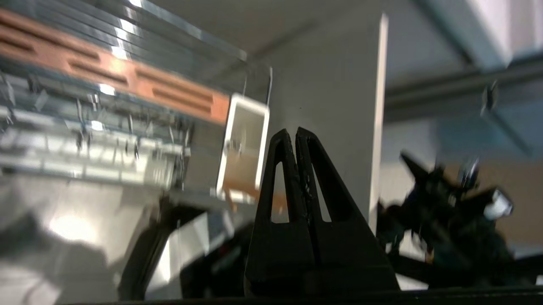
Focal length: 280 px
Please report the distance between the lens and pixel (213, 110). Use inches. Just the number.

16.1

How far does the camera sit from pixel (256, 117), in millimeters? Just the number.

446

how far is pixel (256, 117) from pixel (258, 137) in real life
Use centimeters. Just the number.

3.3

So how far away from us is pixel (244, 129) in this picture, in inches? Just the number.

17.1

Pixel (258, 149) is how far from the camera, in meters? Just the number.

0.445

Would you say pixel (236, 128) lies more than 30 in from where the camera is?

no

